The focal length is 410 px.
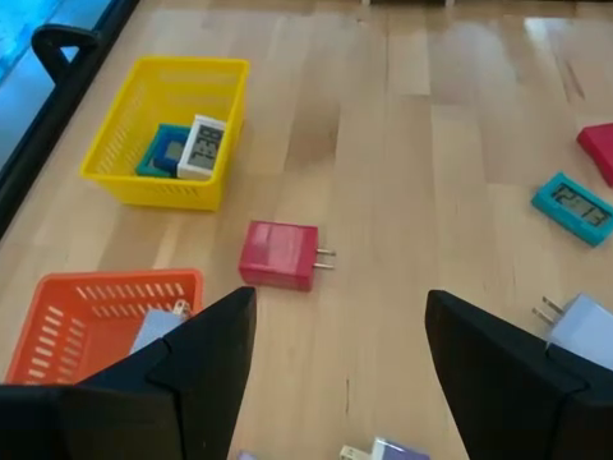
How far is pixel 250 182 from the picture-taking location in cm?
38.8

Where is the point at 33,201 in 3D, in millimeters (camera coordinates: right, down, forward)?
(-257, -27, 383)

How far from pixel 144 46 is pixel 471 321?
53.9 cm

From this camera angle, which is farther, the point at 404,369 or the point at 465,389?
the point at 404,369

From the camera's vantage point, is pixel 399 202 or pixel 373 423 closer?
pixel 373 423

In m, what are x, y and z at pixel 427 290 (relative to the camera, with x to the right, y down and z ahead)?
(0.095, 0.048, 0.325)

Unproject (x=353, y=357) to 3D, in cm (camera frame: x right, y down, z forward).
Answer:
(3.4, 9.2, 29.9)

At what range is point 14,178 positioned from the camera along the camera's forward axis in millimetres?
380

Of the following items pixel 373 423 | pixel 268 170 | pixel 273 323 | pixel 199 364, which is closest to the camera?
pixel 199 364

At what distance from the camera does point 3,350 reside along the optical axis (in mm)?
308

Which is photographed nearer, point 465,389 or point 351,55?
point 465,389

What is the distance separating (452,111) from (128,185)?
32.2 centimetres

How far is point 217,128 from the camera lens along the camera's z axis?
1.270 ft

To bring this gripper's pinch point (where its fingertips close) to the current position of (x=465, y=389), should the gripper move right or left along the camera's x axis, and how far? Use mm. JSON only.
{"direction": "right", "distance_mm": 24}

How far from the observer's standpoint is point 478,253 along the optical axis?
340 millimetres

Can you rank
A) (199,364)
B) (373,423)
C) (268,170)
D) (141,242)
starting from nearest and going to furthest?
(199,364)
(373,423)
(141,242)
(268,170)

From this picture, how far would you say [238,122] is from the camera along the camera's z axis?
39.3 centimetres

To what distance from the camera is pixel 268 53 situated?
0.490 metres

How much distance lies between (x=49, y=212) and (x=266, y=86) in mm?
254

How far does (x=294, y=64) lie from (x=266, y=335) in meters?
0.318

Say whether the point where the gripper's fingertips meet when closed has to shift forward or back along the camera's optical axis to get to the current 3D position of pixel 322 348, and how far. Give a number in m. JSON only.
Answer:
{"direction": "forward", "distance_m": 0.194}

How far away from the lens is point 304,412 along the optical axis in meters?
0.280

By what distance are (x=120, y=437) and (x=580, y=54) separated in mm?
584

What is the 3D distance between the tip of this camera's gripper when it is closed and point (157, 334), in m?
0.192

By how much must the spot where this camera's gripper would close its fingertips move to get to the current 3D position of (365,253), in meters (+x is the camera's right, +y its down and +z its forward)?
(0.040, -0.001, 0.235)

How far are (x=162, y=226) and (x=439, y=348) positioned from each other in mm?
313

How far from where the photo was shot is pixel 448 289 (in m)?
0.324
